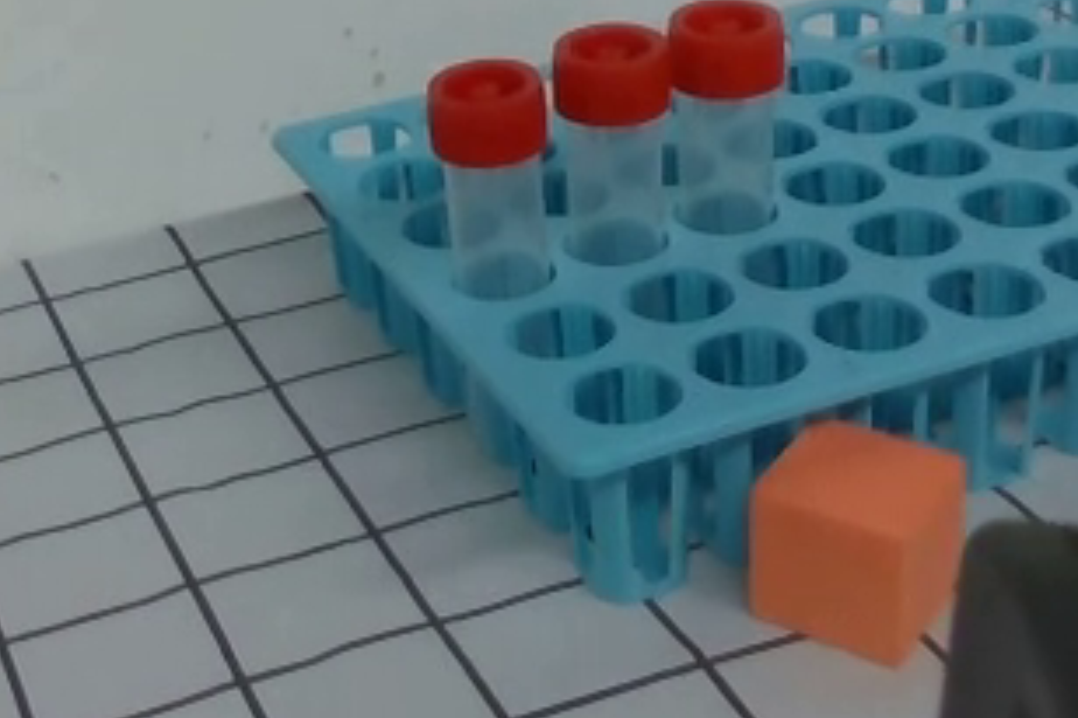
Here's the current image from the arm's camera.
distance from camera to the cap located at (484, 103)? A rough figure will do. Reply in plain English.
Looking through the camera, the cap located at (484, 103) is about 51 centimeters away.
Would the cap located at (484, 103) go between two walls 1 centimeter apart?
No.
